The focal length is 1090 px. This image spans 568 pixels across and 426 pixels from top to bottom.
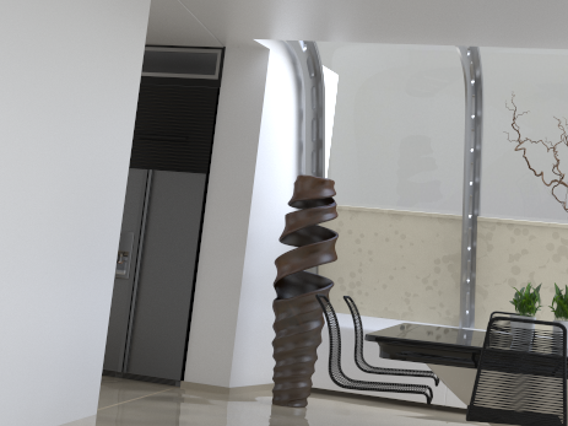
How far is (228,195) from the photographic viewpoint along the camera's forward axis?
9.28 meters

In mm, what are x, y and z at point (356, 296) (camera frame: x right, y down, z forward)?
(681, 783, 10213)

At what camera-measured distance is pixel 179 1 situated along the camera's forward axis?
805cm

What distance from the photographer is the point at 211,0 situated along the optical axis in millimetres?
7886

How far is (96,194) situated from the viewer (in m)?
6.72

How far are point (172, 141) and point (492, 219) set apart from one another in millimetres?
2872

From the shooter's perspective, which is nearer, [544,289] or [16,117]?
[16,117]

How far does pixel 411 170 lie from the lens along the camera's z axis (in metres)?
9.84

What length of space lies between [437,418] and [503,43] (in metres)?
3.07

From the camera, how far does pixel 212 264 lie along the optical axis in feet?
30.4

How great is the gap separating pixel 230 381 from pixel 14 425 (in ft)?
11.0

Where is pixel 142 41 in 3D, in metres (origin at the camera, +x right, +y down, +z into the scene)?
(-0.91, -1.12, 7.26)

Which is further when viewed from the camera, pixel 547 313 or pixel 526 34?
pixel 547 313

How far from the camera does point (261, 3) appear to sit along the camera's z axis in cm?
776

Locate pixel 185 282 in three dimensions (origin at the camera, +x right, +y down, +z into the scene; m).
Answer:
(-0.81, 0.59, 9.33)

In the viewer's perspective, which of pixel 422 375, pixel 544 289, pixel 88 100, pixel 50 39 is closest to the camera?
pixel 50 39

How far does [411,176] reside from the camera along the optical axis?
9.85 metres

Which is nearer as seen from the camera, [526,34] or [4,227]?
[4,227]

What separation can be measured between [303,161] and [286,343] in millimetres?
2020

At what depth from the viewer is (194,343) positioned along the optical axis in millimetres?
9260

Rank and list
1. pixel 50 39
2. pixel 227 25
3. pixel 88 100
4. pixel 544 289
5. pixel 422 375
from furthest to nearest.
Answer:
pixel 544 289 → pixel 227 25 → pixel 422 375 → pixel 88 100 → pixel 50 39

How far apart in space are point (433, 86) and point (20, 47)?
4.87 metres

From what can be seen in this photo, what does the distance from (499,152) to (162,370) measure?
11.3 ft
